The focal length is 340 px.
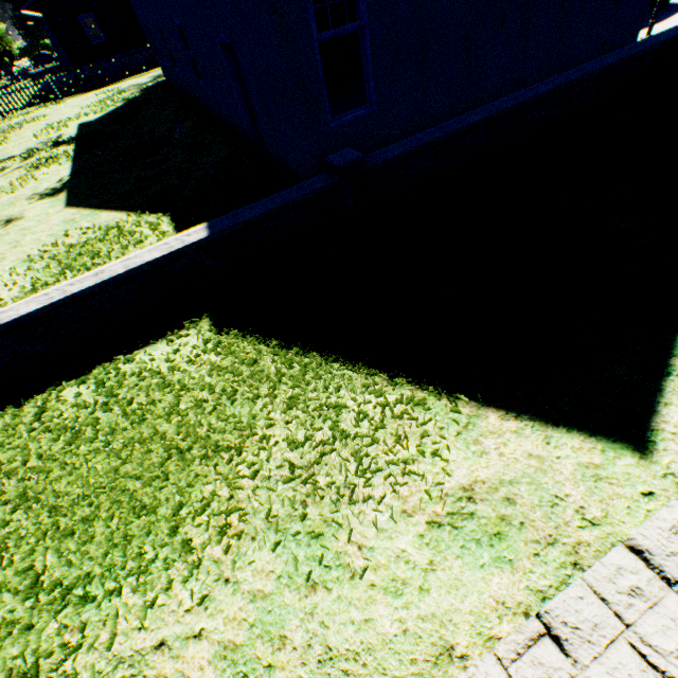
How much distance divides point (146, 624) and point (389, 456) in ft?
7.06

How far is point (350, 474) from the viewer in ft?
9.46

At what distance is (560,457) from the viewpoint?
2666mm

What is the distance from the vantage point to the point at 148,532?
2.82 m

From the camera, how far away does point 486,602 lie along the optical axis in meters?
2.18

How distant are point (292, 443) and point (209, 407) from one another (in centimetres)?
114

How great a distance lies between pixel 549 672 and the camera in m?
1.94

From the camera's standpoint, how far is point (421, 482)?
2732 millimetres

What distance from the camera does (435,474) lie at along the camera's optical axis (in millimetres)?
2756

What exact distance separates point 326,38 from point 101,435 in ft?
22.2

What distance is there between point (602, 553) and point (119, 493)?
385 centimetres

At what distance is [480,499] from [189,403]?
299 centimetres

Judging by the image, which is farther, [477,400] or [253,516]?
[477,400]

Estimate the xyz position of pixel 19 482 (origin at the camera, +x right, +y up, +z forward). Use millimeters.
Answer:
(-3152, -1417, 3346)

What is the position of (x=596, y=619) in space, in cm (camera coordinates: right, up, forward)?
(155, -169, 204)

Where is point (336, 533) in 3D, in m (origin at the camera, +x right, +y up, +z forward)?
(-0.02, -1.49, 2.60)

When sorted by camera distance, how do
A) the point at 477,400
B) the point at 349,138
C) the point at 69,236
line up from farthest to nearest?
the point at 69,236 → the point at 349,138 → the point at 477,400

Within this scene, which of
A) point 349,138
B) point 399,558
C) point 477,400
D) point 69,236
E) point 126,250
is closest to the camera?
point 399,558

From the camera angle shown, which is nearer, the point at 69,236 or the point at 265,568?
the point at 265,568

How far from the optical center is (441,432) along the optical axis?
117 inches

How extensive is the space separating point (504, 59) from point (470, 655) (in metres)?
9.91

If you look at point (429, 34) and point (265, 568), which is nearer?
point (265, 568)

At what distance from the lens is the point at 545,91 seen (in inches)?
225
